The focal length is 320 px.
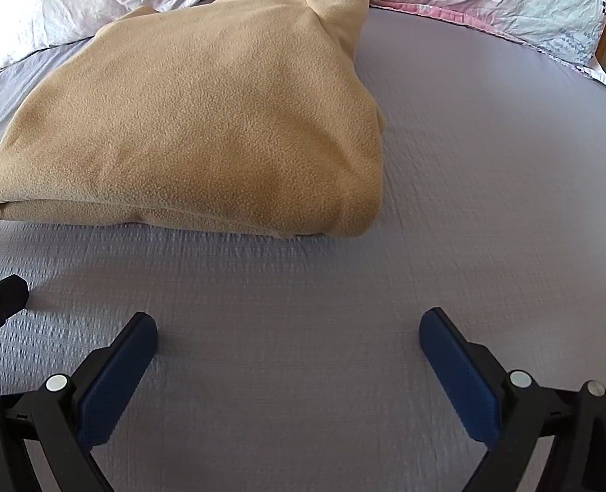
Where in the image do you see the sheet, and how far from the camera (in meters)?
(495, 198), 0.140 meters

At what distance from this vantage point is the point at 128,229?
0.126 meters

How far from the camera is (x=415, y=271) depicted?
12.9cm

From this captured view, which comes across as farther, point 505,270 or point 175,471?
point 505,270

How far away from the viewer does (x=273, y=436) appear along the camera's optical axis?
0.329 feet

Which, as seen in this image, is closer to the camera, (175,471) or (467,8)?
(175,471)

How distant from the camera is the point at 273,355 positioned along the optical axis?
0.375 ft

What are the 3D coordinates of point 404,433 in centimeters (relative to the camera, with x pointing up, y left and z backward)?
(-7.4, -4.0, -10.2)

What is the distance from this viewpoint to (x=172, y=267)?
124 mm

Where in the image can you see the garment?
[198, 121]

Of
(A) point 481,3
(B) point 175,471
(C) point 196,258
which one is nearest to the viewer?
(B) point 175,471

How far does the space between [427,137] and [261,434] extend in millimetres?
157

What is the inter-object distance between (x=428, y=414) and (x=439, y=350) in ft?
0.100

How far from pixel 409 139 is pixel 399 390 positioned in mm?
118

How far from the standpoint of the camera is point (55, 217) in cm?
10.7

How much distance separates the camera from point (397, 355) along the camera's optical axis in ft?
0.378

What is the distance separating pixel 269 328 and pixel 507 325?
113 millimetres

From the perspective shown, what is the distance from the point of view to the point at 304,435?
101 mm

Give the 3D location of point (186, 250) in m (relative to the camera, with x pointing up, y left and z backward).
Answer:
(-0.002, 0.049, -0.127)
